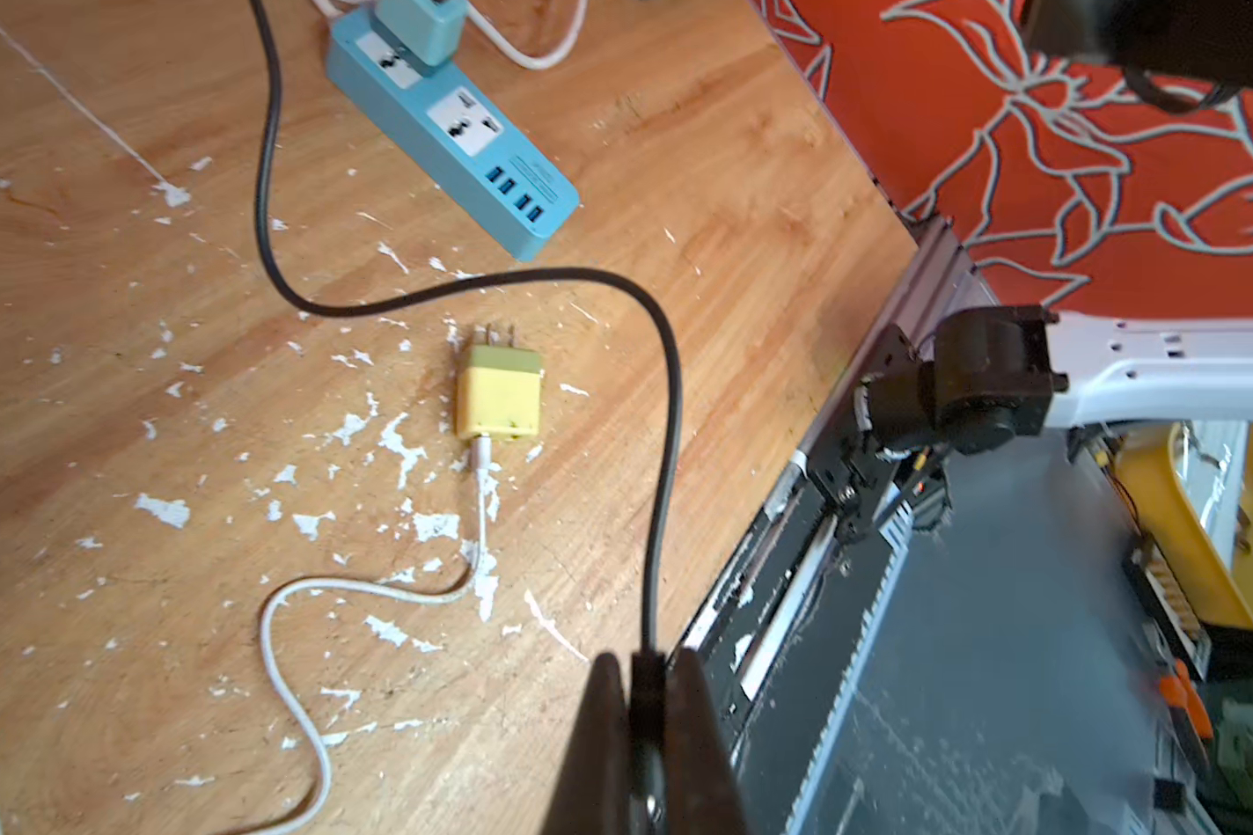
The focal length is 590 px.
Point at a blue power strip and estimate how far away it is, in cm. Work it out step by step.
Position in the image: (432, 112)
Edge pixels: (414, 160), (480, 92)
Apparent span = √((480 - 414)² + (160 - 92)²) = 95 px
Physical span ≈ 5.5 cm
Distance from the camera = focal length × physical span / apparent span = 590 × 5.5 / 95 = 34.2 cm
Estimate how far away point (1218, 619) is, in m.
0.696
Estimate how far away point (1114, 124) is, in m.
0.568
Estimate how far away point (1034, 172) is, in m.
0.627
